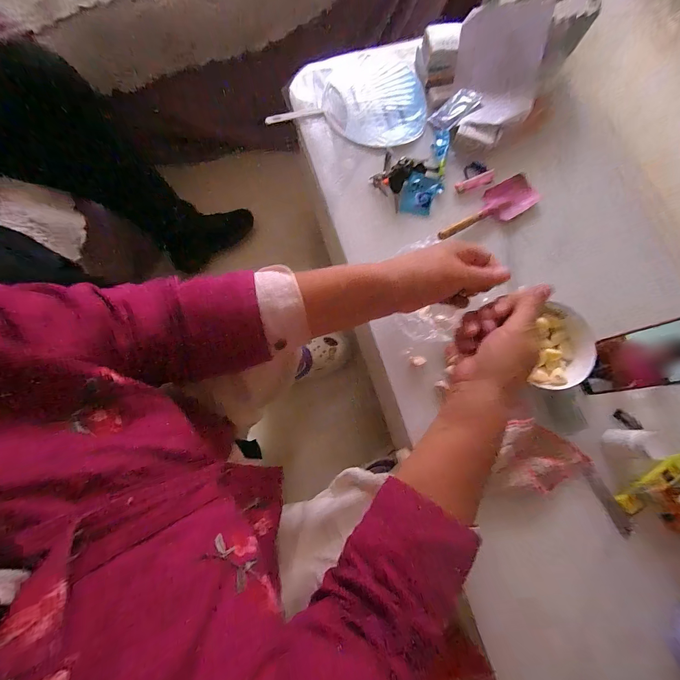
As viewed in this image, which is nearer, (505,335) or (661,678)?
(505,335)

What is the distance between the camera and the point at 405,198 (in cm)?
56.5

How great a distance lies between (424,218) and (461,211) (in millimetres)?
66

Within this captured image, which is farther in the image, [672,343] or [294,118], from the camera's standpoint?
[294,118]

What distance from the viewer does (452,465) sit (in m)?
0.29

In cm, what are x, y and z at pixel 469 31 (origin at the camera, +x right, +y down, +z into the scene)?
(23.4, -55.6, 56.2)

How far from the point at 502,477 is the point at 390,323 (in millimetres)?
276

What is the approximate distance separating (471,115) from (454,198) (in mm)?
164

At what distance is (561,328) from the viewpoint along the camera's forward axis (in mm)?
472

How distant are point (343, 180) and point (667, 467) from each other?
0.70m

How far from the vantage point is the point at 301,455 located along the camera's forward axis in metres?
0.76

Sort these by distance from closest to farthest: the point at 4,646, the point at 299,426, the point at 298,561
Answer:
the point at 4,646 < the point at 298,561 < the point at 299,426

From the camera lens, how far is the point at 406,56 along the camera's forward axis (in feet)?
2.07

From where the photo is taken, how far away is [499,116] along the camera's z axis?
563 mm

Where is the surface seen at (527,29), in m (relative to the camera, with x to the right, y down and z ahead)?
(0.328, -0.543, 0.545)

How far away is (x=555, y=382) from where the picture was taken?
0.44 metres

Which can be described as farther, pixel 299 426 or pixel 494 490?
pixel 299 426

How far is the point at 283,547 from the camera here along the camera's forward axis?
37.3 cm

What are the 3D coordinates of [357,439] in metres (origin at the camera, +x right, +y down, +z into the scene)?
(0.042, 0.241, 0.756)

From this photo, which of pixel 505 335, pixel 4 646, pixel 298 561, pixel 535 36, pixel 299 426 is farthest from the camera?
pixel 299 426

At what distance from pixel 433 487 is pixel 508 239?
1.563ft

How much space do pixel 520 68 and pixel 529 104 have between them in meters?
0.09

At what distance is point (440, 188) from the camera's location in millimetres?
567
